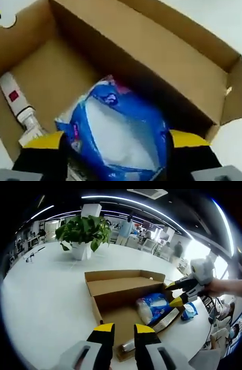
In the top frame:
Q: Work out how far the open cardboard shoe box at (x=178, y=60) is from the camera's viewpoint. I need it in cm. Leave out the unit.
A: 19.6
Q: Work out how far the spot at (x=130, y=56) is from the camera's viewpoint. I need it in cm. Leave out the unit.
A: 16.5
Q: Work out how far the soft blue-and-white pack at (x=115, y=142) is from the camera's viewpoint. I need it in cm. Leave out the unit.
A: 15.6
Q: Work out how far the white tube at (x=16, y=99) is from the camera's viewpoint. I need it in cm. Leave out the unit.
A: 20.2
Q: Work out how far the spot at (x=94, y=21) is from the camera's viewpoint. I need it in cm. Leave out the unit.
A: 19.2
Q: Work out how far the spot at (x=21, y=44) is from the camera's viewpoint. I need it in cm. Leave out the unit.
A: 23.7
